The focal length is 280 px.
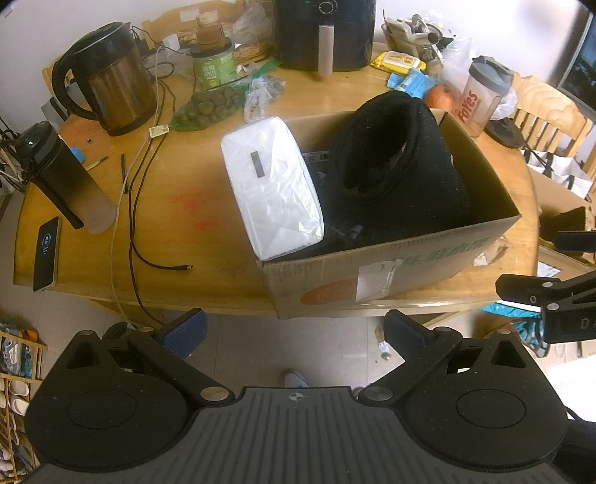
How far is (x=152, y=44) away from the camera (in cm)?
72.0

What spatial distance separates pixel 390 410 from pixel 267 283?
166mm

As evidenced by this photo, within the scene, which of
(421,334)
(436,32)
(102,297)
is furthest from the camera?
(436,32)

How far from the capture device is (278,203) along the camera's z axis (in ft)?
0.589

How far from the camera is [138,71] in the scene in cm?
45.3

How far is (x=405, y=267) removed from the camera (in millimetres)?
247

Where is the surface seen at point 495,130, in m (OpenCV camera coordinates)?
(0.485, -0.283, 0.496)

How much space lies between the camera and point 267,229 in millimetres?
183

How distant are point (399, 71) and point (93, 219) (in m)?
0.768

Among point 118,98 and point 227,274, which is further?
point 118,98

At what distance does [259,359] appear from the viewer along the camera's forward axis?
1.007 m

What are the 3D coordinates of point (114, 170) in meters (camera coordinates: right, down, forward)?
(-0.382, -0.162, 0.476)

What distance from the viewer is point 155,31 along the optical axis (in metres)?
0.685

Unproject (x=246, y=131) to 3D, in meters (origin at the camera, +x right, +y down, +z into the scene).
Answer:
(-0.032, -0.077, 0.170)

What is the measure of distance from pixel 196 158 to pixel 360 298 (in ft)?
1.241

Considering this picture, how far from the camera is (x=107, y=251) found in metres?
0.394

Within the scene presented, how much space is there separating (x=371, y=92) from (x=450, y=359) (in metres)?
0.642

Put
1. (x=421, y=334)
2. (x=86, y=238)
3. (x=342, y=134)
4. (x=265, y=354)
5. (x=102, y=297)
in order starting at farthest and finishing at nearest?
(x=265, y=354), (x=86, y=238), (x=102, y=297), (x=342, y=134), (x=421, y=334)

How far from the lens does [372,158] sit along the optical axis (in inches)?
8.98

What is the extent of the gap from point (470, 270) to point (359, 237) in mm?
265

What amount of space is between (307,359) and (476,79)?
3.376ft

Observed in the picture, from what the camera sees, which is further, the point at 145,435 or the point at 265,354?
the point at 265,354

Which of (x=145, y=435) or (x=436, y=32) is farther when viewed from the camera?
(x=436, y=32)
